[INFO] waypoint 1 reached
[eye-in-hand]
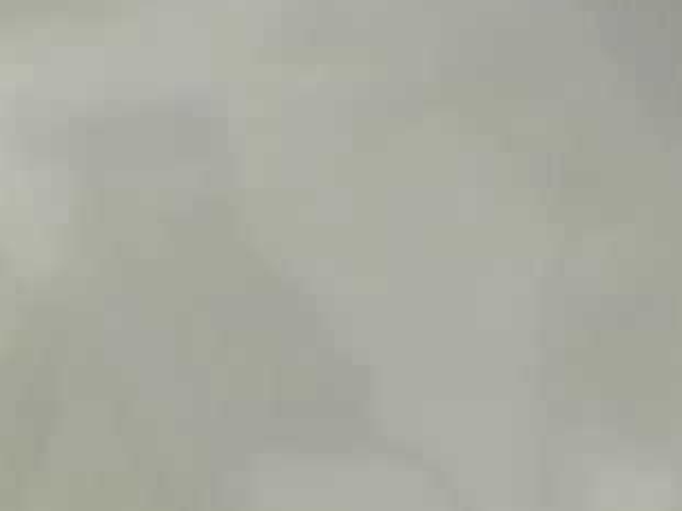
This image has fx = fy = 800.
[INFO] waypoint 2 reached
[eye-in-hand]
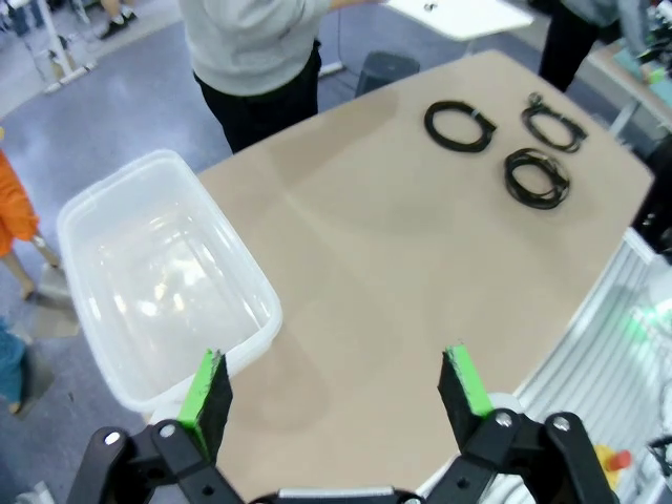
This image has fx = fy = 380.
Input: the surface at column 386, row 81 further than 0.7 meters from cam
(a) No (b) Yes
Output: b
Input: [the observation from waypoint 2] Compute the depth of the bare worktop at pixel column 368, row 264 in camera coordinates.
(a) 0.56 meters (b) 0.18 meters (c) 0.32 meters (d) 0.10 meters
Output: a
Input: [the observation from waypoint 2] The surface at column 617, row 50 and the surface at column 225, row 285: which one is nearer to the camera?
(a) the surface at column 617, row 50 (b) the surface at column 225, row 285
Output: b
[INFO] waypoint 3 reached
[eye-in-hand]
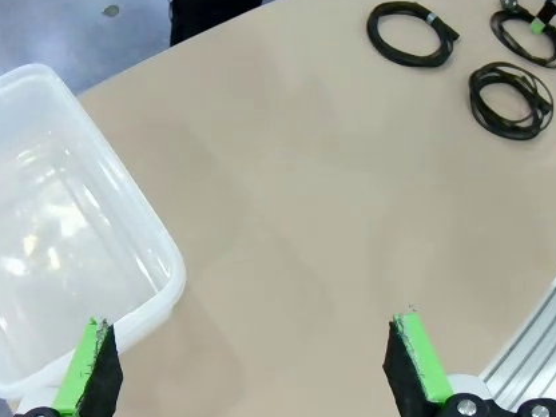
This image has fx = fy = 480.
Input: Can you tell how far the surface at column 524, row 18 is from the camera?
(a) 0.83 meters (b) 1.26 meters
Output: a
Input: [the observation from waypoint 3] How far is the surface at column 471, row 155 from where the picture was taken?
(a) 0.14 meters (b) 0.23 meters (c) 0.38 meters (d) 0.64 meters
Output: d
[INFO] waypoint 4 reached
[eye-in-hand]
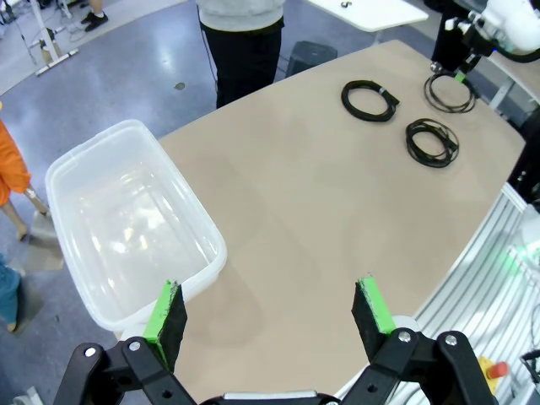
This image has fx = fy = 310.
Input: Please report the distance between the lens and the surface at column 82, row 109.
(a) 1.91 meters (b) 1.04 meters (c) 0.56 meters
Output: a
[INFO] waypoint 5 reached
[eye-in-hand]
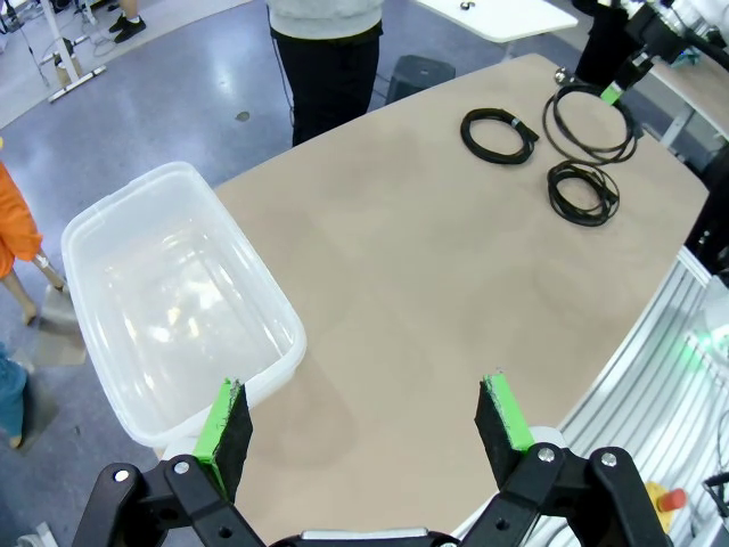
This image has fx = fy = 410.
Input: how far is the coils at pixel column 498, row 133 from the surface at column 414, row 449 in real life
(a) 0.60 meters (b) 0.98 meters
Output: a
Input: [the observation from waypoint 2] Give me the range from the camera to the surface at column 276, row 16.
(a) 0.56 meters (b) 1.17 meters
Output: a
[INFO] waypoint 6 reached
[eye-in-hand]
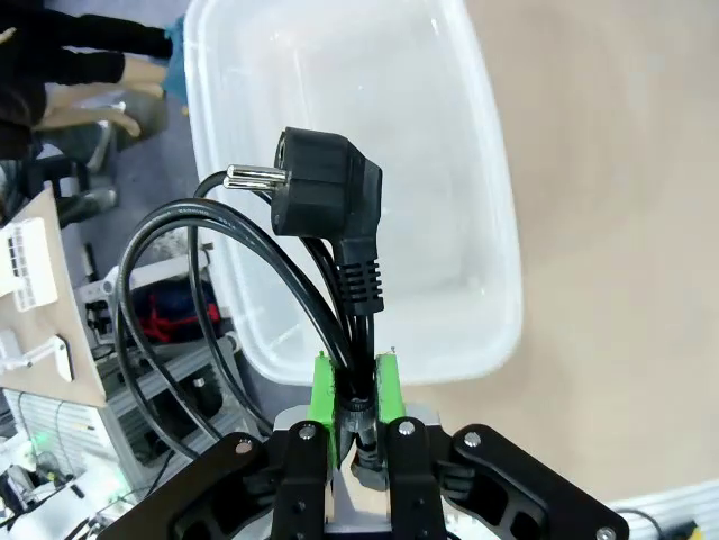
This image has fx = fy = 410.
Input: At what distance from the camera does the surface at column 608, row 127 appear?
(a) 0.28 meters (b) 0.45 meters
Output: a
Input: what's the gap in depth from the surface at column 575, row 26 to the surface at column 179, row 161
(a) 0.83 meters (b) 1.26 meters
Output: b
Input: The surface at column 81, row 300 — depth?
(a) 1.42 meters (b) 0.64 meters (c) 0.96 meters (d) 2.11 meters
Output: c
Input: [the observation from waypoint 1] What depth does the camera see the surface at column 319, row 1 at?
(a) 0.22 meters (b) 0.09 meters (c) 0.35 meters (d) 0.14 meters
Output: c
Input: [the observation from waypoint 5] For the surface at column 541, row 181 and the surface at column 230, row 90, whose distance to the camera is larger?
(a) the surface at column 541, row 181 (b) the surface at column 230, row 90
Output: b
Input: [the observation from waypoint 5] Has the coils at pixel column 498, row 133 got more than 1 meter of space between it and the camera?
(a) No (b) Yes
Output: a
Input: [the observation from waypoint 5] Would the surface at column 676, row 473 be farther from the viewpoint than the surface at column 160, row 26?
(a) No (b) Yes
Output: a
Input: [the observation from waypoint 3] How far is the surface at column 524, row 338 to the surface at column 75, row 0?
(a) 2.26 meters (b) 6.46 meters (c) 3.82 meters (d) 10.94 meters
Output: a
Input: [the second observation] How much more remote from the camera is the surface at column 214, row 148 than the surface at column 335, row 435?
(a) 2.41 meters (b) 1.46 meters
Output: b
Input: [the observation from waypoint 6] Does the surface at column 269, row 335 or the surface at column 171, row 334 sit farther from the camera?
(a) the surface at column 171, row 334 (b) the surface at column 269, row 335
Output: a
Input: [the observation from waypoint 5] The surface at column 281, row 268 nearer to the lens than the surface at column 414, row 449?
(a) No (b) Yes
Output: a
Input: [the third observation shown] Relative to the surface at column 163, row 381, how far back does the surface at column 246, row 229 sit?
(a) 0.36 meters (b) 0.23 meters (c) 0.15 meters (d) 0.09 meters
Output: d
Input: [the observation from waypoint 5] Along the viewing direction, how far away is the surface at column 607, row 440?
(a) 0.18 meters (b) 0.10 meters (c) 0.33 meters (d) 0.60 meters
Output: d
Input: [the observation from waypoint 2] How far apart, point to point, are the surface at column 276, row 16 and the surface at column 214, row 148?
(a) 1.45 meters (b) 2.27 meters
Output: a
